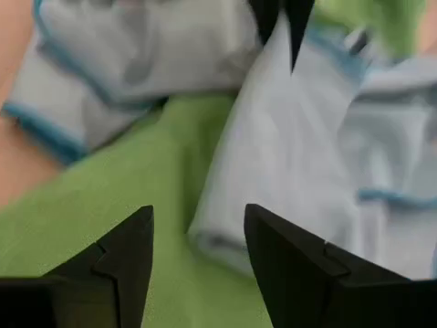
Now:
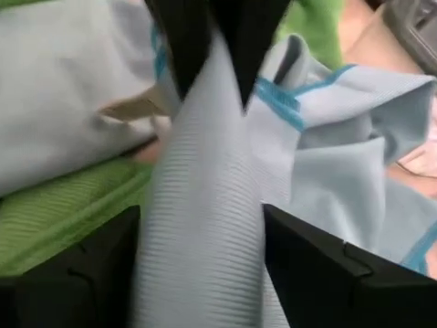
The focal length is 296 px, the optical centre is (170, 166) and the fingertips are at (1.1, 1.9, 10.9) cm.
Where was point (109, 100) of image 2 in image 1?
[228, 47]
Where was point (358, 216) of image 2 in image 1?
[393, 160]
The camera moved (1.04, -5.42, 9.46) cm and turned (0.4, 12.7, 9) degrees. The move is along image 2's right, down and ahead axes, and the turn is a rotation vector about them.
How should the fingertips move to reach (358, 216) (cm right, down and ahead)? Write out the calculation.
Match in image 1: (393, 160)
Lens distortion: small
With the camera's turn undone = (393, 160) rotated by (-0.4, -12.7, -9) degrees = (301, 137)
Parallax in y = 137 − 216 = -79 px
Pixels from centre = 137 − 166 = -29 px
Depth = (focal length × move down − pixels from centre × move ahead) ÷ parallax = (296 × (-5.42) − (-29) × 9.46) ÷ (-79) = (-1604.32 − (-274.34)) ÷ (-79) = -1329.98 ÷ (-79) = 16.8 cm
Right of the camera = (x − centre x) × depth ÷ focal length = (358 − 170) × 16.8 ÷ 296 = 10.7 cm
Down from the camera = (y − centre y) × depth ÷ focal length = (216 − 166) × 16.8 ÷ 296 = 2.8 cm
Offset = (right, down, depth) − fingertips = (10.7, 2.8, 16.8) − (1.1, 1.9, 10.9) = (9.6, 0.9, 5.9) cm
Between the fingers? no
